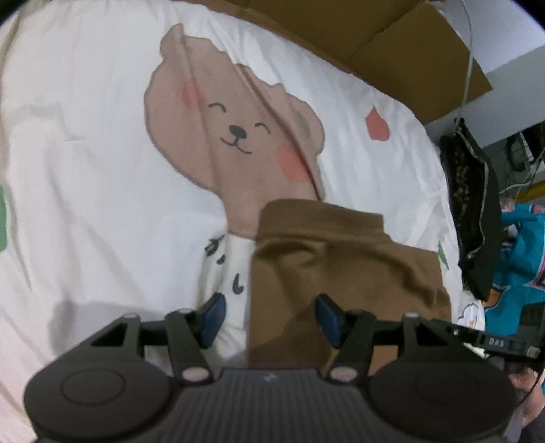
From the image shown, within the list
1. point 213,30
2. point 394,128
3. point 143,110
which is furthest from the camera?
point 394,128

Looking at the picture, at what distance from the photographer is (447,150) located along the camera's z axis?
1.345 feet

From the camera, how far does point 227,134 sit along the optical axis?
0.178m

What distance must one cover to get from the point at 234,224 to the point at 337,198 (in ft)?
0.355

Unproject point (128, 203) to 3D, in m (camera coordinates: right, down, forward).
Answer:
(-0.082, -0.022, 0.131)

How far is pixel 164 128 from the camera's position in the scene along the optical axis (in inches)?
5.92

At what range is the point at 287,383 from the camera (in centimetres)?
5.8

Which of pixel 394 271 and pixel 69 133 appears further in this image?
pixel 394 271

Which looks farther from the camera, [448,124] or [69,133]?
[448,124]

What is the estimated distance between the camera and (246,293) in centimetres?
15.6

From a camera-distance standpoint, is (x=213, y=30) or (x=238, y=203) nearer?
(x=238, y=203)

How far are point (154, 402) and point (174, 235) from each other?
0.106 m

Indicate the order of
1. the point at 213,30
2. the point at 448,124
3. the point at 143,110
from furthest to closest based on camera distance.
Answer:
the point at 448,124, the point at 213,30, the point at 143,110

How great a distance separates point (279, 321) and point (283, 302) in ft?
0.042

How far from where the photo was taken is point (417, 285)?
0.695ft

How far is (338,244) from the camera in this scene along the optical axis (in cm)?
17.1

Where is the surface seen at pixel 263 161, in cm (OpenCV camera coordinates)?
(-0.5, -6.1, 19.0)

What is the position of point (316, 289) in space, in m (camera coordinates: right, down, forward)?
(0.032, 0.033, 0.165)

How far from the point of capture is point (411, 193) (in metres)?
0.314

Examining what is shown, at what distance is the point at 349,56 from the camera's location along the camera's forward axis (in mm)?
342

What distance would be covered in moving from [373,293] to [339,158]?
5.45 inches

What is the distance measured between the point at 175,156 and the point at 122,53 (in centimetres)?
12.1

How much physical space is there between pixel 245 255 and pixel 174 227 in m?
0.049
